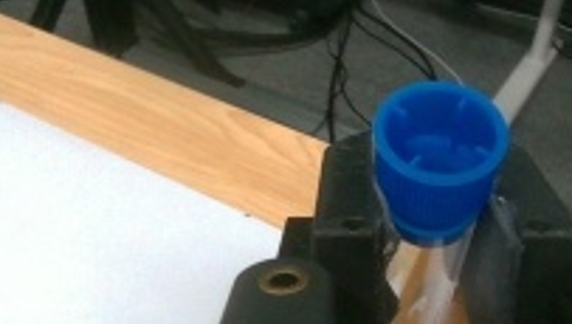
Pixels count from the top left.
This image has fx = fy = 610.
Prompt: Need to know how much deeper the point at (545, 80) is than the blue cap at (440, 156). Report lengths in mm. Tell me briefly.
Response: Around 1452 millimetres deeper.

Prompt: Need to know how much deeper the point at (246, 40) is than the point at (294, 288). Report lengths in mm. Tell me briefly.
Response: Around 1536 millimetres deeper.

Prompt: Need to know how much deeper the point at (54, 21) is than the point at (153, 322). Report lengths in mm. Tell me briefly.
Response: Around 1189 millimetres deeper.

